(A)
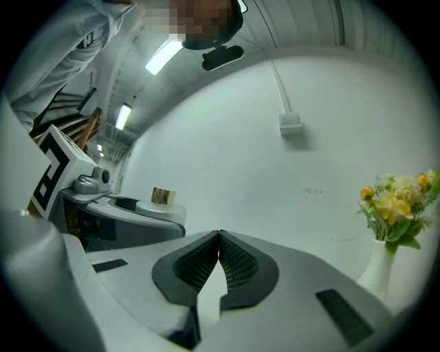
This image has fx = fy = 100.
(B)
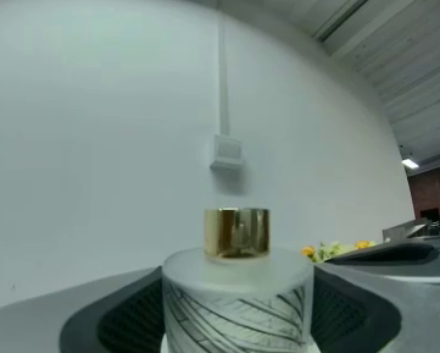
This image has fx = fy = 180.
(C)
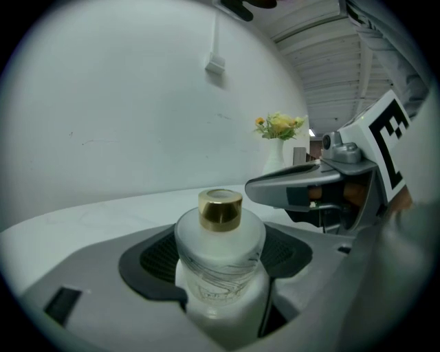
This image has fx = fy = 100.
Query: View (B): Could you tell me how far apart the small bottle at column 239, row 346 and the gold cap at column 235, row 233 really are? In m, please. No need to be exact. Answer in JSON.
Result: {"estimate_m": 0.05}
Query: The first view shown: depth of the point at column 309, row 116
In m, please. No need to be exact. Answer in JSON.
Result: {"estimate_m": 0.31}
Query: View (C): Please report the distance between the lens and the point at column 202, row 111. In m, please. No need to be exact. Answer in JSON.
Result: {"estimate_m": 0.36}
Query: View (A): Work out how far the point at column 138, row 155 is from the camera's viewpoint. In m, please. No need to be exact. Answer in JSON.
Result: {"estimate_m": 1.33}
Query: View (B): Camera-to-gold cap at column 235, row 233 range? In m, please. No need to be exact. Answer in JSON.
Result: {"estimate_m": 0.07}
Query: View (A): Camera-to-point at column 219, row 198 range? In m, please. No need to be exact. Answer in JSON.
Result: {"estimate_m": 0.43}
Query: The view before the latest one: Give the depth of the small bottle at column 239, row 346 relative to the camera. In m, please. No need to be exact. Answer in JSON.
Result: {"estimate_m": 0.05}
